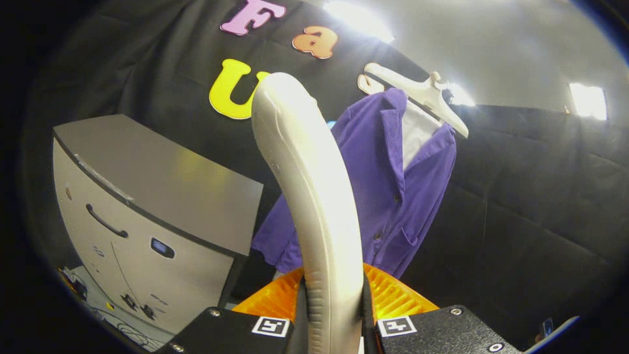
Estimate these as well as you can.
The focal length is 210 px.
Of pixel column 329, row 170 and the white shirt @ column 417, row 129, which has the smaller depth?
Pixel column 329, row 170.

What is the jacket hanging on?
The purple jacket is hanging on a white hanger.

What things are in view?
Hanger, purple jacket, grey cabinet, colourful letters, black curtain, long pale curved object, gripper.

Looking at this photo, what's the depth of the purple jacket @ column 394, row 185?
0.477 meters.

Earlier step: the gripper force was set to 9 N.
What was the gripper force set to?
9 N

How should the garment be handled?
Grip gently, avoid pulling the fabric.

